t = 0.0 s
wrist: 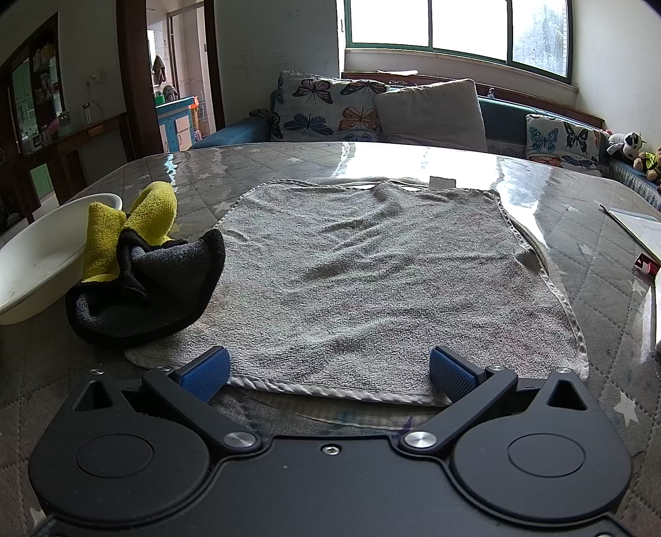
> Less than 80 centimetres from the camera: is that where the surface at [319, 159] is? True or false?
True.
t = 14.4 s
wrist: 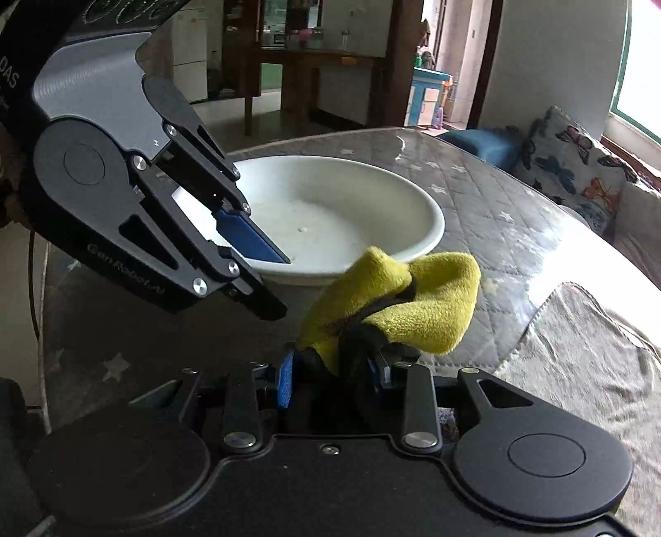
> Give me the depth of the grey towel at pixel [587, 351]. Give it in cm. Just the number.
20.3
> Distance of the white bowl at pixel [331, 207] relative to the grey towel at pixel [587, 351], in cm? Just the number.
28.5
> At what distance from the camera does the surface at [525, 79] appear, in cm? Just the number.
126.8
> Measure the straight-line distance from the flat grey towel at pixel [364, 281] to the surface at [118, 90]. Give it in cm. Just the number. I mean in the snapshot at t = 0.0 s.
259.7
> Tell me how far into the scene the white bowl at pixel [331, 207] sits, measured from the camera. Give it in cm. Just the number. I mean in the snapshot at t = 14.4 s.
29.3
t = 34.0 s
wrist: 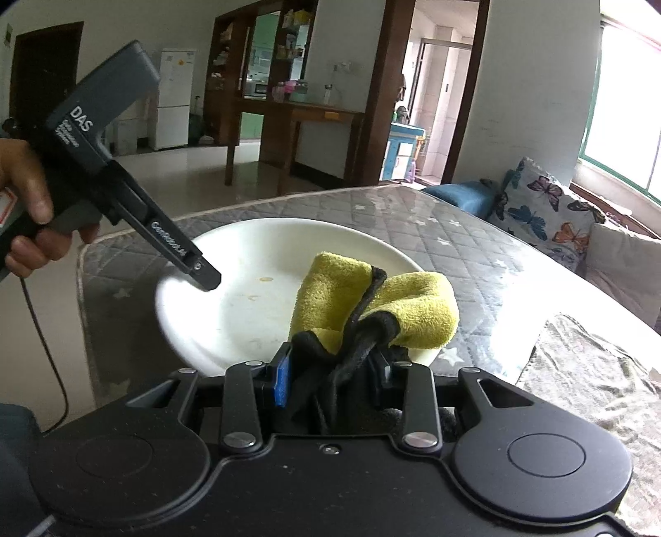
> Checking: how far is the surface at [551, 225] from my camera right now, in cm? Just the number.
133.8
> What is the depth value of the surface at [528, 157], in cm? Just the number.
152.9
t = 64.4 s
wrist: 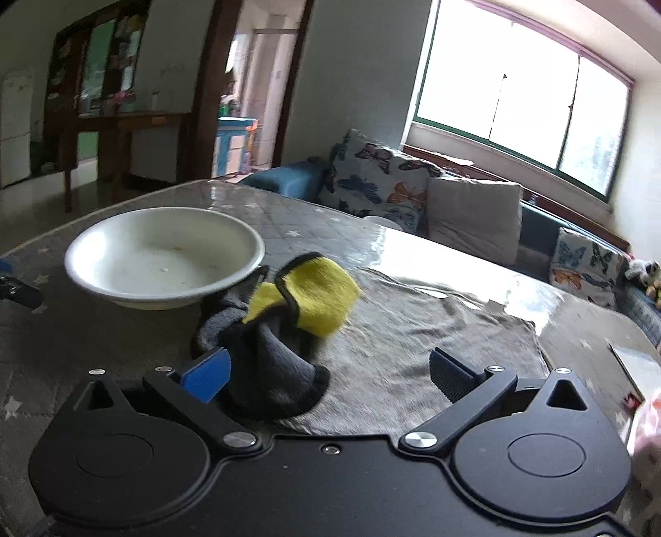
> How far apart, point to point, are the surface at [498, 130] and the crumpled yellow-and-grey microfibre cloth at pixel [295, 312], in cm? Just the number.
262.9
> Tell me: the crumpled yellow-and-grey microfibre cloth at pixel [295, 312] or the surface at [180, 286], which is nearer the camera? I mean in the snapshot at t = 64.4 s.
crumpled yellow-and-grey microfibre cloth at pixel [295, 312]
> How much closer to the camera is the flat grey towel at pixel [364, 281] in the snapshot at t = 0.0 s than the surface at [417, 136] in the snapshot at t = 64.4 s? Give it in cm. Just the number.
204.0
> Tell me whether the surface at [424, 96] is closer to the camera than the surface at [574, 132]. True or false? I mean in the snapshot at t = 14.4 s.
False.
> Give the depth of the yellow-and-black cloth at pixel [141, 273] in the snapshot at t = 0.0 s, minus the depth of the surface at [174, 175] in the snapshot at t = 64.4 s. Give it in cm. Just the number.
-208.9
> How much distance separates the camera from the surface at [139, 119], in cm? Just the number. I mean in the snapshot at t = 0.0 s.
182.2
